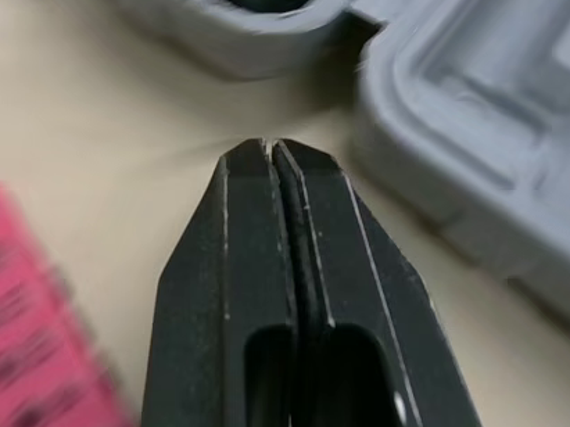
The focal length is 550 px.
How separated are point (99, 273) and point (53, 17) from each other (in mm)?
55

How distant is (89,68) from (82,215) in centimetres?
3.1

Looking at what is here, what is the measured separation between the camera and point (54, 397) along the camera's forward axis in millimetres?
73

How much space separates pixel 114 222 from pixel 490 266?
6.3cm

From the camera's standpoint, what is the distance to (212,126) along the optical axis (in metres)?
0.099

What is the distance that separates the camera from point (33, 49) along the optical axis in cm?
10.1

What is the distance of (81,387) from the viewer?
7.4 centimetres

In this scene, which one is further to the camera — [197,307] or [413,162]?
[413,162]

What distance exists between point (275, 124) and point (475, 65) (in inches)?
1.57

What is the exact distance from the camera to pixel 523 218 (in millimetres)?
79

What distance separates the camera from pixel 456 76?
0.335 ft

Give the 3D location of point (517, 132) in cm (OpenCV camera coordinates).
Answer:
(4.2, -1.5, 10.0)

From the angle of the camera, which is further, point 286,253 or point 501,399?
point 501,399

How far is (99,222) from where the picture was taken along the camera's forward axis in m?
0.089

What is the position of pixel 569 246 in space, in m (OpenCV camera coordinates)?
(0.040, 0.004, 0.079)

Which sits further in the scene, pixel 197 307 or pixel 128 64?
pixel 128 64

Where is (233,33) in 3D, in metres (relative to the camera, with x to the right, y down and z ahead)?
(-0.009, -0.031, 0.091)

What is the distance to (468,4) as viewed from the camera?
10.3 centimetres

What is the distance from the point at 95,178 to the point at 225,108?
0.027m

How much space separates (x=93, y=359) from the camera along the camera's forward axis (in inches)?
3.04

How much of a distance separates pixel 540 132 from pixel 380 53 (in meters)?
0.035
